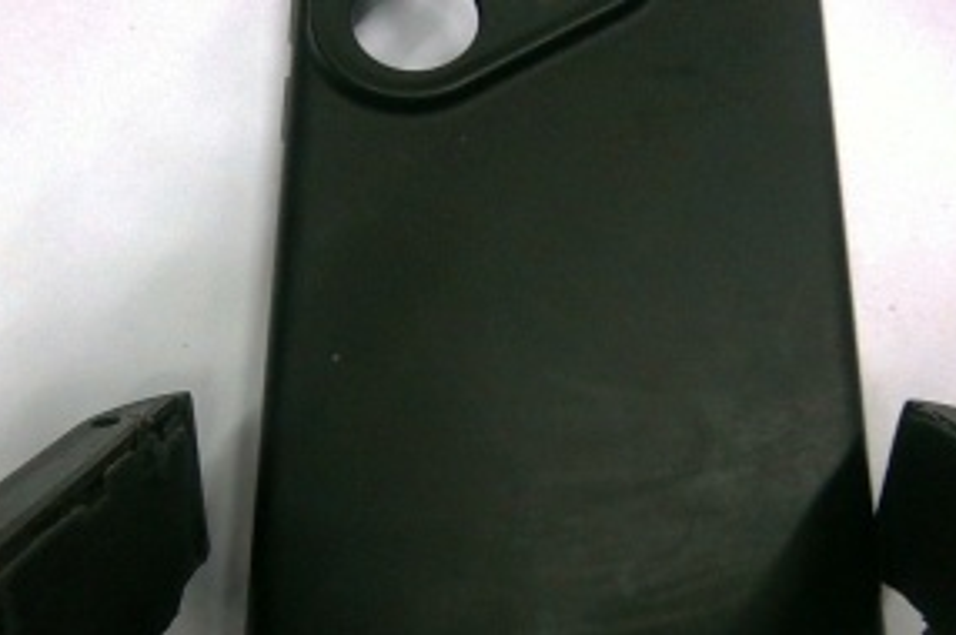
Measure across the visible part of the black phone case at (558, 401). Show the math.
Physical size ≈ 7.2 cm
Edges: (269, 401), (857, 401)
Size in pixels = 857 - 269 = 588 px
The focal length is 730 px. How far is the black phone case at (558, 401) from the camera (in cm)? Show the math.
Depth = focal length × physical size / size in pixels = 730 × 7.2 / 588 = 8.9 cm
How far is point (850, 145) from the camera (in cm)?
10.9
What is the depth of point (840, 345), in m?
0.092
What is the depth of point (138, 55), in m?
0.111
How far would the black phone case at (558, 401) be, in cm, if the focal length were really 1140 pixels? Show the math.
Depth = focal length × physical size / size in pixels = 1140 × 7.2 / 588 = 14.0 cm
